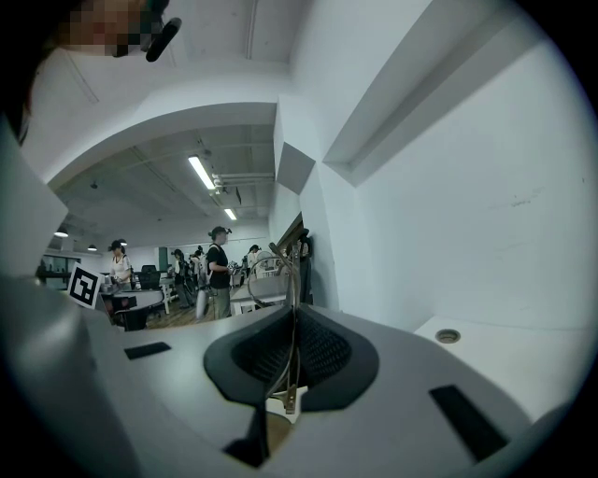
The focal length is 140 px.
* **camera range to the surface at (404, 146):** 366 mm.
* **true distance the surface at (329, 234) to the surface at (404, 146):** 455 mm.
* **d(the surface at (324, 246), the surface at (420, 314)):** 492 mm.
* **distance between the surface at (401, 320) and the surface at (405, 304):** 80 mm.
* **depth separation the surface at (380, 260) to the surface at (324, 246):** 113 mm.
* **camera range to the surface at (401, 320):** 451 mm.
